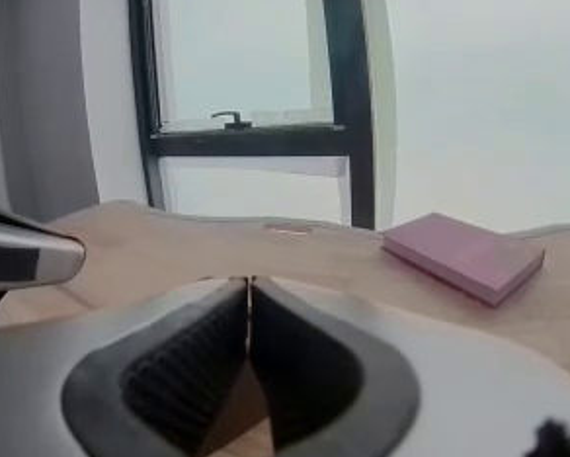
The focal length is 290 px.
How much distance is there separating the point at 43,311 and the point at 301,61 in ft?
3.213

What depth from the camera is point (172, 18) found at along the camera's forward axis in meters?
0.964

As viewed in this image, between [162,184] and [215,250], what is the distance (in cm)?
83.3

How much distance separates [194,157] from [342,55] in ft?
2.434

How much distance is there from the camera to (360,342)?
7.7 cm

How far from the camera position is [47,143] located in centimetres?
104.8

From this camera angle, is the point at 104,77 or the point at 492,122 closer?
the point at 492,122

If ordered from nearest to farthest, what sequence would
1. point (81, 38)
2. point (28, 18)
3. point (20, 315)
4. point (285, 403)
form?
point (285, 403) → point (20, 315) → point (81, 38) → point (28, 18)

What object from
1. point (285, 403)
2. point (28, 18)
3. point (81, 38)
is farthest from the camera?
point (28, 18)

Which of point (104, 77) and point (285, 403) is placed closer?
point (285, 403)

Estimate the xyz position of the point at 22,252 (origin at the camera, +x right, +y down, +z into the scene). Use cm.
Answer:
(-13.3, 2.2, 12.3)

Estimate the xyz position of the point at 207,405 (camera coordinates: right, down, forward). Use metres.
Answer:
(-0.024, 0.062, 0.099)

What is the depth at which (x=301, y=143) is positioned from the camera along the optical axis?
0.959 m

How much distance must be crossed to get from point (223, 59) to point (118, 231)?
743 millimetres

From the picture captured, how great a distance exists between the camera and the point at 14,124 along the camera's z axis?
108.1 cm

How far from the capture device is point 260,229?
2.312 feet

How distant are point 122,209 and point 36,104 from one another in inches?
31.43

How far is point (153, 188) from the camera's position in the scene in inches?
49.27

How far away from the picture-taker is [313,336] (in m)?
0.086

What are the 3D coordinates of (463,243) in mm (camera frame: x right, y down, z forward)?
(304, 38, 489)

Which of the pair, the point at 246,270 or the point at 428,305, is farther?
the point at 246,270

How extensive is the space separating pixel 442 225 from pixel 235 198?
2.718ft

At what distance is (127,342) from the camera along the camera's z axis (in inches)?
2.73
